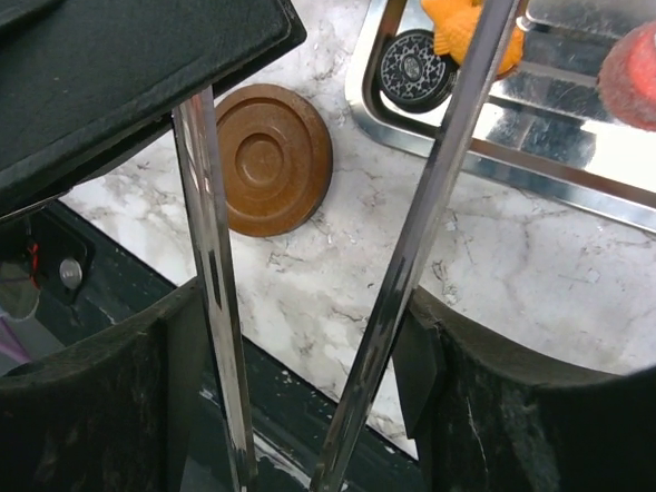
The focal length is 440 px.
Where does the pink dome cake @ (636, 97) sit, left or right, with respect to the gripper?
right
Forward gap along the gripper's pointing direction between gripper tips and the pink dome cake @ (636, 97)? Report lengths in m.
approximately 0.099 m
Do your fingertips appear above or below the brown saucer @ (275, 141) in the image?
below
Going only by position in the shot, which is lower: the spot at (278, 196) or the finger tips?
the finger tips
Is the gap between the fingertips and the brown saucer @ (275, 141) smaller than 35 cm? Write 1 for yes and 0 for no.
1
